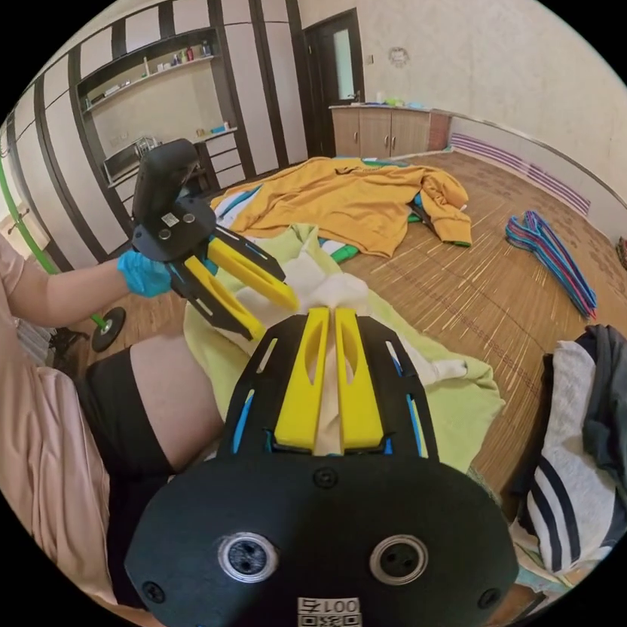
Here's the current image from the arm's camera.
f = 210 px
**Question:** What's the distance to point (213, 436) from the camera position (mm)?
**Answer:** 300 millimetres.

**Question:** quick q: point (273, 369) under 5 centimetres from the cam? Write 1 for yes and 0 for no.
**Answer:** 0

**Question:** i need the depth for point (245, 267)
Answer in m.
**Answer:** 0.177 metres.

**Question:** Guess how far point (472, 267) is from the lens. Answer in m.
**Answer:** 0.408 metres.

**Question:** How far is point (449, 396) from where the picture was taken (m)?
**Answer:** 0.231 metres.

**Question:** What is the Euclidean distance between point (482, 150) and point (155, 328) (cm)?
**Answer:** 301.2 centimetres.

